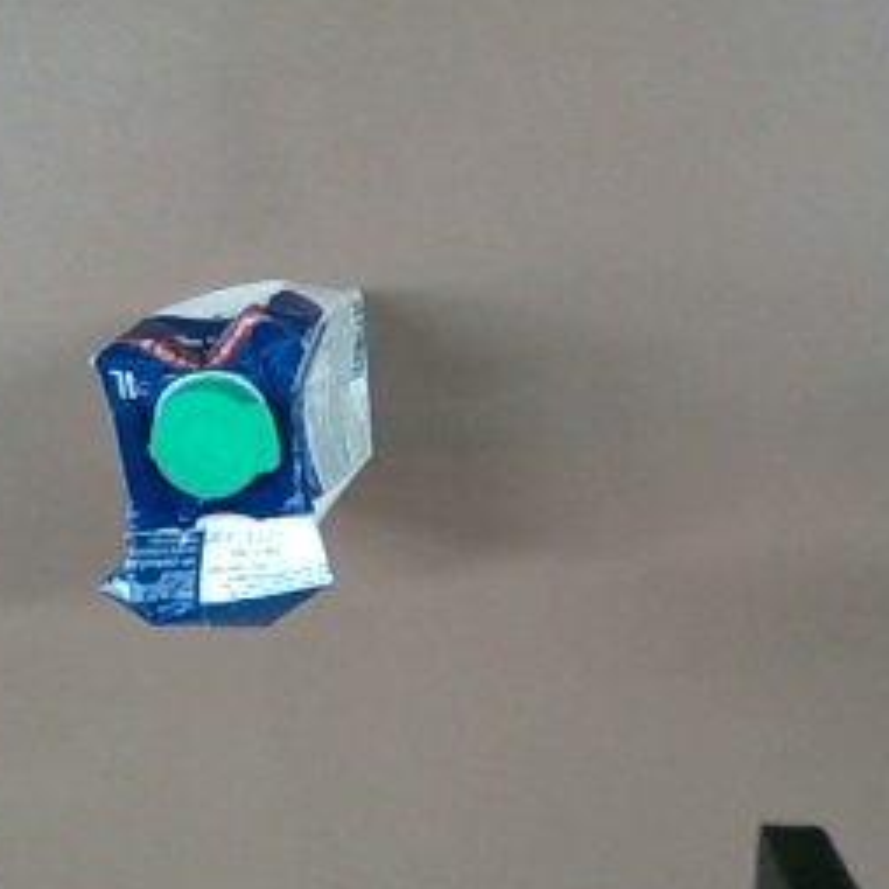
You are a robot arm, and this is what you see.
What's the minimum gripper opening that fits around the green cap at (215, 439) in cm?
around 3.4 centimeters
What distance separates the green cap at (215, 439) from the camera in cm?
around 36.1 centimeters
